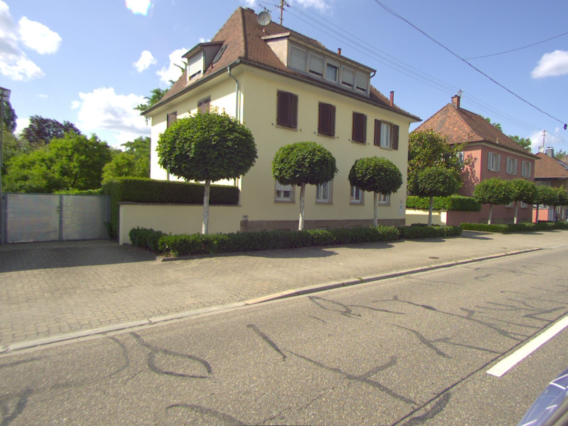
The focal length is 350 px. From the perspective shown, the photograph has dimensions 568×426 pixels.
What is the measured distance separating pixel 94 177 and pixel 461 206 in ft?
91.7

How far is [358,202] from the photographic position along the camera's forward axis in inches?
732

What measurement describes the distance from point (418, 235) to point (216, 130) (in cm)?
1091

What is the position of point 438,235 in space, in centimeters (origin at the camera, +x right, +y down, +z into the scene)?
(754, 106, 1738)

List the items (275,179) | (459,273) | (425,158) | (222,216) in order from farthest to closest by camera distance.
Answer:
(425,158), (275,179), (222,216), (459,273)

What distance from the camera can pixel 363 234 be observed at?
532 inches

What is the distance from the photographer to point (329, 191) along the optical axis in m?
17.5

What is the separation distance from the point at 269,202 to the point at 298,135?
10.8 ft

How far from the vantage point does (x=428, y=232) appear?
656 inches

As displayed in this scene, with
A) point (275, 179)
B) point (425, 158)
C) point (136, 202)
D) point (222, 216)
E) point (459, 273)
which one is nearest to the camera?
point (459, 273)

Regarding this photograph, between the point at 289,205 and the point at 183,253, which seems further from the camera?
the point at 289,205

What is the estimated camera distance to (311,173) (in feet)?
39.5

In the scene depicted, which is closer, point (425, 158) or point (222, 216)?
point (222, 216)

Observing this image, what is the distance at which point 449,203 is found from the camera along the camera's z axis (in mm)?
25024

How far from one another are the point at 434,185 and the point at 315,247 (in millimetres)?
9340

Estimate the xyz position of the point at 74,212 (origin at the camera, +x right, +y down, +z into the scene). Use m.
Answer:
(-7.01, 0.00, 11.68)

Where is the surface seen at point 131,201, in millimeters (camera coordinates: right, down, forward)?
(-4944, -358, 11323)

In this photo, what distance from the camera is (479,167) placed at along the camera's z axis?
1120 inches

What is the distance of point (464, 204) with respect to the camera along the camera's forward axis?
85.2 ft

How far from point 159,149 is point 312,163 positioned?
16.2ft

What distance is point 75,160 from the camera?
26.4 metres

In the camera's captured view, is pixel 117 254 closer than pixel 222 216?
Yes

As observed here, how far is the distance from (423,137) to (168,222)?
23.1m
